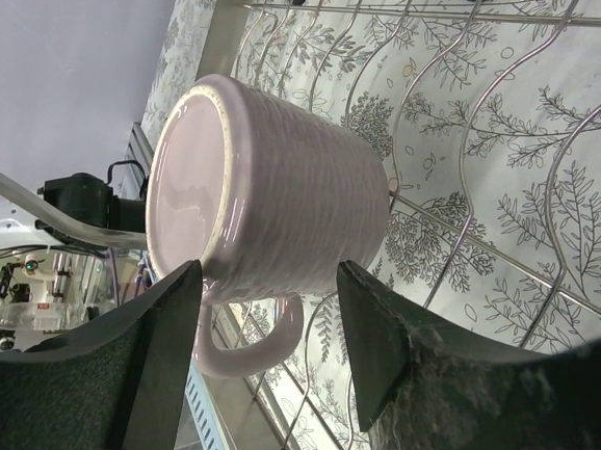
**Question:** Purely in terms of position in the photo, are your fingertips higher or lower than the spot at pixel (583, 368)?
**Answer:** Higher

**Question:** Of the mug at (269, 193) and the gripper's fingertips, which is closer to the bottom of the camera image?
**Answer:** The gripper's fingertips

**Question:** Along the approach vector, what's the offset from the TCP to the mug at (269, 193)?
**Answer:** Approx. 20 millimeters

